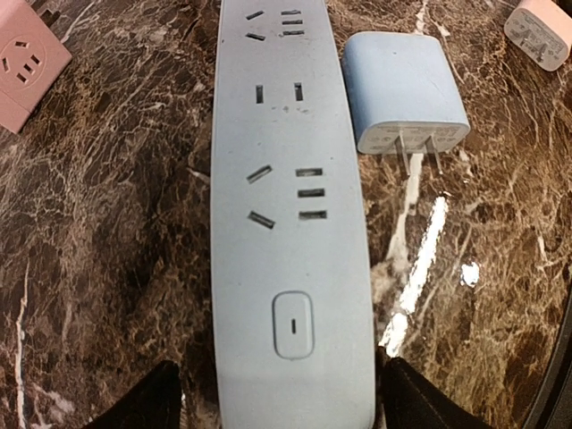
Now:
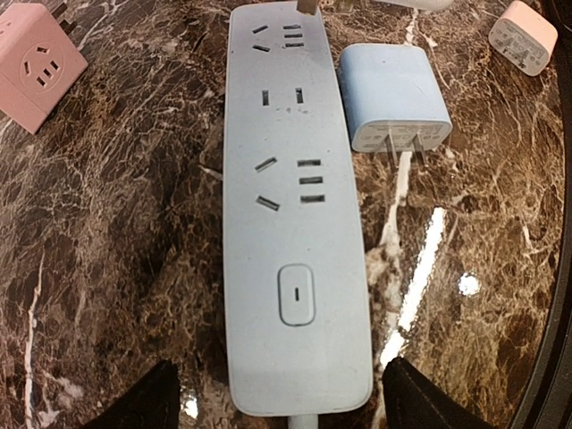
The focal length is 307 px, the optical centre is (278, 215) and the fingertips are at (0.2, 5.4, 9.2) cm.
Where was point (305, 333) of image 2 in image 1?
[303, 366]
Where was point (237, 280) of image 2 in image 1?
[226, 307]
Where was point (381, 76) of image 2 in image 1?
[391, 69]
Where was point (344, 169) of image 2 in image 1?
[349, 179]
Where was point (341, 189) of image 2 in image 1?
[346, 203]
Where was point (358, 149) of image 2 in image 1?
[365, 151]
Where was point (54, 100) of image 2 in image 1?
[36, 96]
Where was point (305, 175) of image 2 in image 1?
[304, 187]
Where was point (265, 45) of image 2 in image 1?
[260, 33]
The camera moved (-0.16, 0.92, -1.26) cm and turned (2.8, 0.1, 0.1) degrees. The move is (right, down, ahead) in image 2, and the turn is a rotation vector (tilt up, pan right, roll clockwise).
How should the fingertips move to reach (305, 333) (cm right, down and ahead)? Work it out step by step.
Match in image 1: (303, 366)
Lens distortion: too large to triangulate
Depth by eye ≈ 8.5 cm
Right of the camera = (x - centre x) × depth / focal length = (305 - 278) × 8.5 / 307 = 0.7 cm
Down from the camera = (y - centre y) × depth / focal length = (333 - 215) × 8.5 / 307 = 3.3 cm
From the fingertips = (right, down, depth) - fingertips = (0.7, 3.3, 8.5) - (0.2, 5.4, 9.2) = (0.5, -2.1, -0.7) cm
Would closing now pinch that exact spot? no
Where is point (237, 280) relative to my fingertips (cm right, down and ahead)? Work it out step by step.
Match in image 1: (226, 307)
Lens distortion: small
With the camera's turn undone = (226, 307) rotated by (-2.8, -0.1, -0.1) degrees = (225, 324)
Parallax in y = 324 - 280 = 44 px
Pixels from centre = 324 - 215 = 109 px
Depth = (focal length × move down - pixels from centre × move ahead) / parallax = (307 × 0.92 - 109 × (-1.26)) / 44 = (282.44 - (-137.34)) / 44 = 419.78 / 44 = 9.5 cm
Right of the camera = (x - centre x) × depth / focal length = (237 - 278) × 9.5 / 307 = -1.3 cm
Down from the camera = (y - centre y) × depth / focal length = (280 - 215) × 9.5 / 307 = 2.0 cm
From the fingertips = (right, down, depth) - fingertips = (-1.3, 2.0, 9.5) - (0.2, 5.4, 9.2) = (-1.5, -3.4, 0.3) cm
Would closing now pinch that exact spot? no
